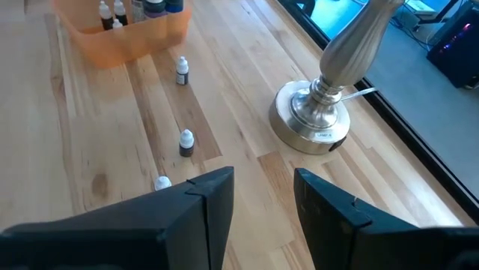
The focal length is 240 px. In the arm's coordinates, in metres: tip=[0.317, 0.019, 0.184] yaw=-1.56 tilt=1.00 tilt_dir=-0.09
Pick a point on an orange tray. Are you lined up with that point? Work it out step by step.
Orange tray: pixel (114, 46)
Spot straight below the gripper: (227, 257)
Error right in the image ≈ -0.188 m
Error up in the image ≈ 0.272 m
Image right, in the arm's axes = (cos(yaw), sin(yaw)) = (cos(-1.56), sin(-1.56)) = (0.011, -1.000)
Image up, in the arm's axes = (-sin(yaw), cos(yaw)) = (1.000, 0.011)
Move = error right × image right + error up × image up = -0.188 × (0.011, -1.000) + 0.272 × (1.000, 0.011) = (0.270, 0.191) m
Target = tip + move = (0.317, 0.019) + (0.270, 0.191) = (0.587, 0.210) m
Length of the move = √(0.270² + 0.191²) = 0.331 m
Lined up (within 0.02 m)? 0.331 ≥ 0.02, so no
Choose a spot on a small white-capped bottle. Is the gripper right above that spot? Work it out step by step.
Small white-capped bottle: pixel (105, 13)
Spot straight below the gripper: (227, 257)
Error right in the image ≈ -0.211 m
Error up in the image ≈ 0.322 m
Image right, in the arm's axes = (cos(yaw), sin(yaw)) = (cos(-1.56), sin(-1.56)) = (0.011, -1.000)
Image up, in the arm's axes = (-sin(yaw), cos(yaw)) = (1.000, 0.011)
Move = error right × image right + error up × image up = -0.211 × (0.011, -1.000) + 0.322 × (1.000, 0.011) = (0.320, 0.215) m
Target = tip + move = (0.317, 0.019) + (0.320, 0.215) = (0.637, 0.234) m
Length of the move = √(0.320² + 0.215²) = 0.386 m
Lined up (within 0.02 m)? 0.386 ≥ 0.02, so no
